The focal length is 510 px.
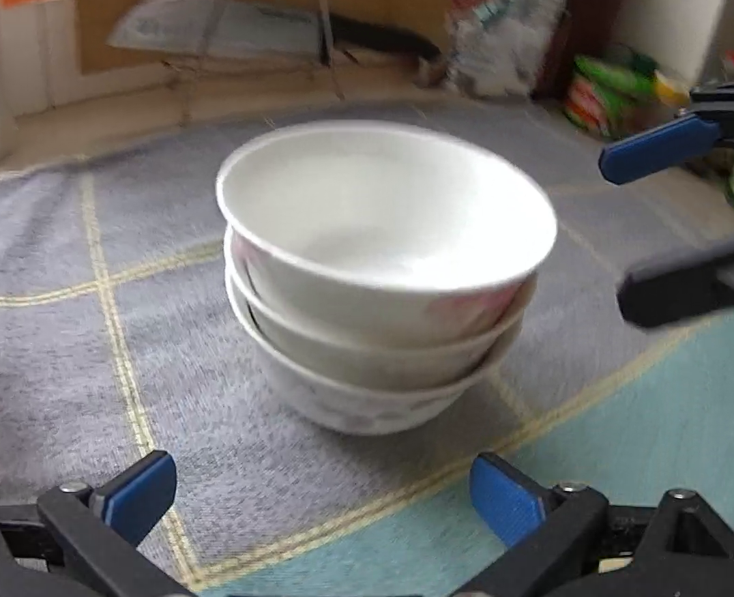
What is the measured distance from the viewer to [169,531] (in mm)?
153

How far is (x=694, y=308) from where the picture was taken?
0.362 ft

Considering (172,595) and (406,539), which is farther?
(406,539)

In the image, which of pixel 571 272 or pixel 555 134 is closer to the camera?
pixel 571 272

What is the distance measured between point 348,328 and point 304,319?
0.042 feet

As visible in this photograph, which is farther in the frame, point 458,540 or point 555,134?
point 555,134

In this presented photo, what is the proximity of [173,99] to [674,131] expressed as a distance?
0.403 m

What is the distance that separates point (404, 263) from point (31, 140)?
13.39 inches

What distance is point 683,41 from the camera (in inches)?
20.27

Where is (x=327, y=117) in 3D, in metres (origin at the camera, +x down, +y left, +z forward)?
(-0.157, 0.032, 0.422)

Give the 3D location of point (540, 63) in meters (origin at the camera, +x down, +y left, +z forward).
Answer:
(-0.277, -0.206, 0.529)

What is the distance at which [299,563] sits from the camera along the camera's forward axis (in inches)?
6.09

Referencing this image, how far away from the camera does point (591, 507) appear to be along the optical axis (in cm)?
8.9

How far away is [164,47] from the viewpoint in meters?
0.341

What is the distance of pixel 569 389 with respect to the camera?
0.775ft

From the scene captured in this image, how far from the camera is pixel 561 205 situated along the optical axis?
383 mm

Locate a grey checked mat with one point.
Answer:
(70,357)

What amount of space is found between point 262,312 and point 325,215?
0.073 m
